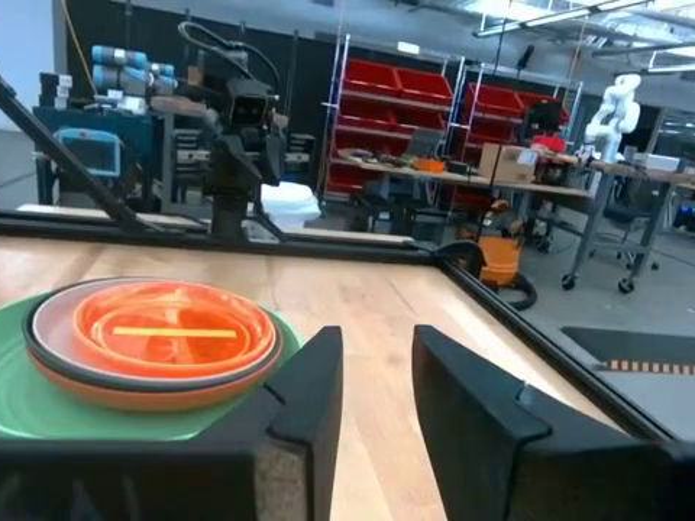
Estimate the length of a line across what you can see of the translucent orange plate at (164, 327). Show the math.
Real size ≈ 15.1 cm
Opposite edges: (74, 329), (274, 329)
Apparent size = 274 − 74 = 200 px
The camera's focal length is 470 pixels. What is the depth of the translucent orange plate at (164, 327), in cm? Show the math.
Distance = focal length × real size / apparent size = 470 × 15.1 / 200 = 35.5 cm
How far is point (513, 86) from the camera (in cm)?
502.3
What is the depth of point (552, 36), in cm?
504.7
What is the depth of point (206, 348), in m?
0.38
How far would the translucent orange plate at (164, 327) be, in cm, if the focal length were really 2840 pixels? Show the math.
Distance = focal length × real size / apparent size = 2840 × 15.1 / 200 = 214.4 cm
